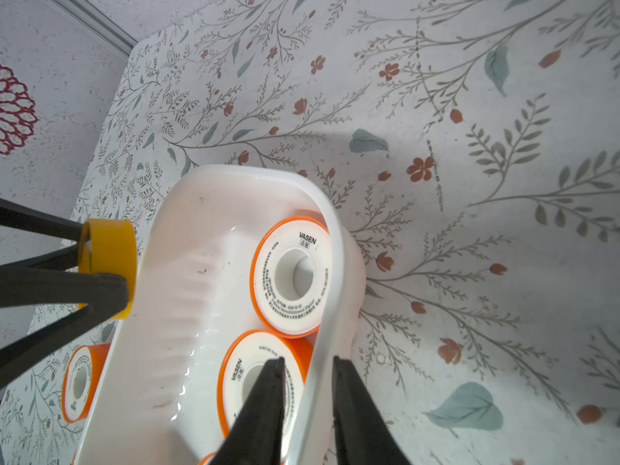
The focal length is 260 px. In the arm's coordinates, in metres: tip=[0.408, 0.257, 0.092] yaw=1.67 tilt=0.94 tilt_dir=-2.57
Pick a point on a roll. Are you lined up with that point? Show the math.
Roll: pixel (291, 265)
Where the gripper would land, going straight down: (375, 356)
Offset right in the picture ≈ -0.049 m
Offset up in the picture ≈ 0.053 m
Picture right, in the arm's axes = (cos(yaw), sin(yaw)) = (cos(1.67), sin(1.67)) = (-0.099, 0.995)
Picture up, in the arm's axes = (-sin(yaw), cos(yaw)) = (-0.995, -0.099)
Move = offset right * picture right + offset up * picture up = -0.049 * (-0.099, 0.995) + 0.053 * (-0.995, -0.099) = (-0.048, -0.054) m
New position = tip + move = (0.408, 0.257) + (-0.048, -0.054) = (0.360, 0.203) m
Length of the move = sqrt((-0.048)^2 + (-0.054)^2) = 0.072 m
Lined up (within 0.02 m)? 0.072 >= 0.02, so no
